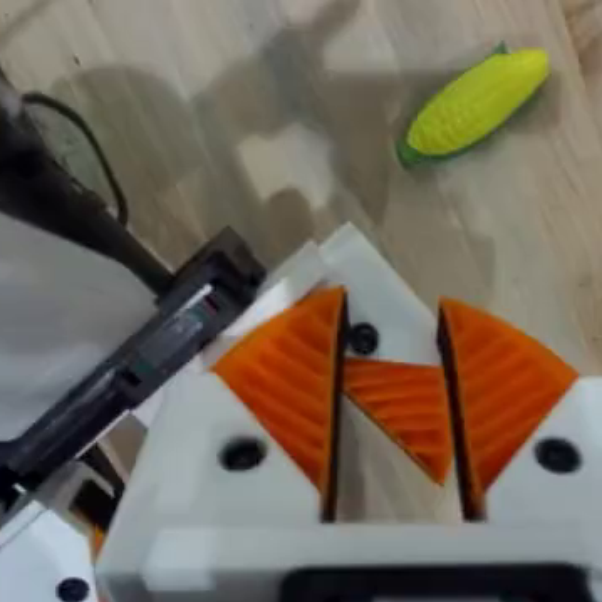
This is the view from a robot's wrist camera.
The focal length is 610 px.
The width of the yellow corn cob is three centimetres.
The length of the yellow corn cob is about nine centimetres.
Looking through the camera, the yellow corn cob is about thirty-two centimetres away.
